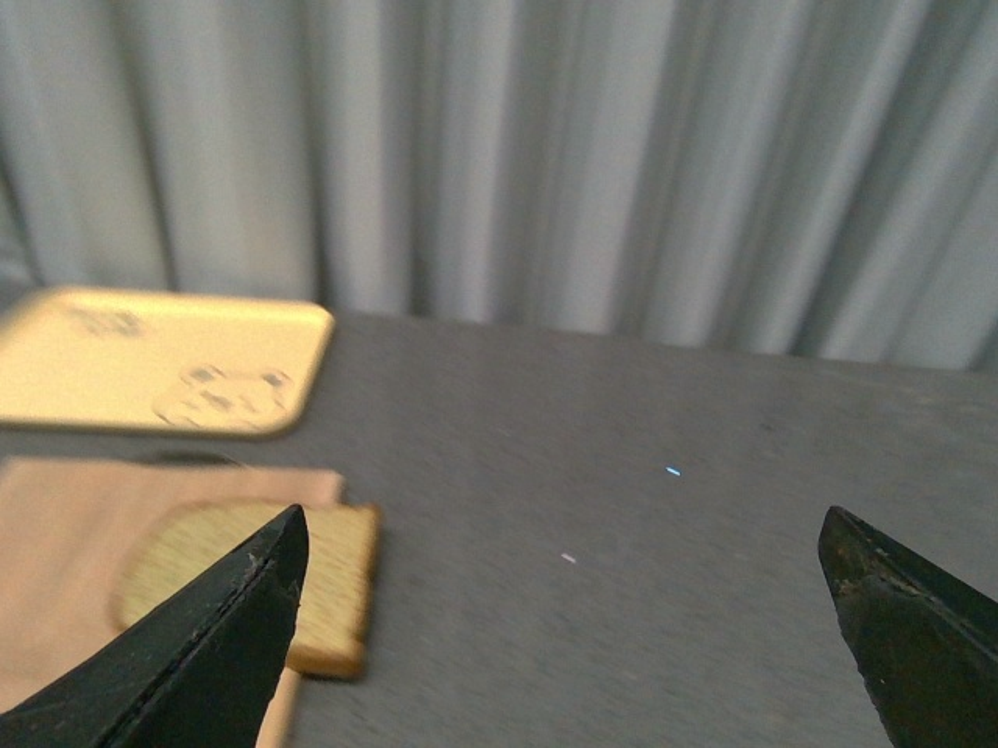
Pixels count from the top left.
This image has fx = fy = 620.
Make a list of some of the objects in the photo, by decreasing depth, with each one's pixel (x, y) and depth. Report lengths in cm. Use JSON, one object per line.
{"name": "gray curtain", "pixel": [794, 176], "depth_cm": 67.0}
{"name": "yellow tray", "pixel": [70, 356], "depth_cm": 59.3}
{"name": "brown cutting board", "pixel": [69, 527], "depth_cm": 40.9}
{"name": "slice of bread", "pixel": [336, 596], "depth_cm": 36.6}

